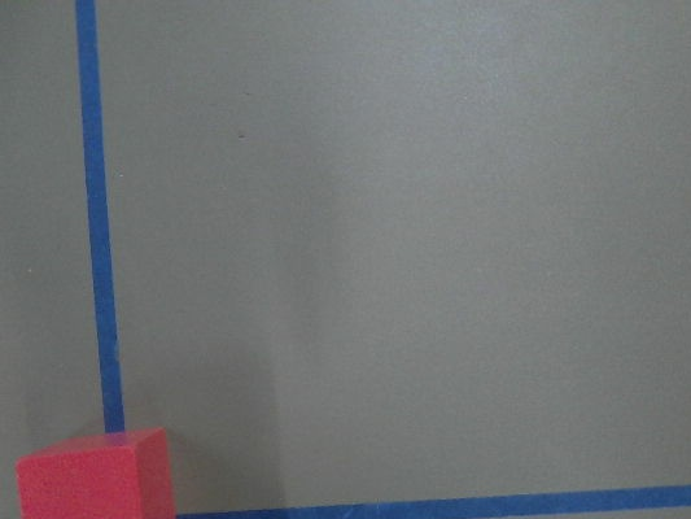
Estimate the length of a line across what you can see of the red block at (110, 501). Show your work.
Physical size ≈ 6.6 cm
Opposite edges: (21, 512), (172, 494)
Size in pixels = √((172 - 21)² + (512 - 494)²) = 152 px
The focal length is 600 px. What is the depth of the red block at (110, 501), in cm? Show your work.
Distance = focal length × physical size / size in pixels = 600 × 6.6 / 152 = 26.1 cm
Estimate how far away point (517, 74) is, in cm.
28.9
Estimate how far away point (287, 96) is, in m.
0.296
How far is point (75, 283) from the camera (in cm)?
30.0
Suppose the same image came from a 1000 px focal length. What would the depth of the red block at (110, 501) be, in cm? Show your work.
Distance = focal length × physical size / size in pixels = 1000 × 6.6 / 152 = 43.4 cm
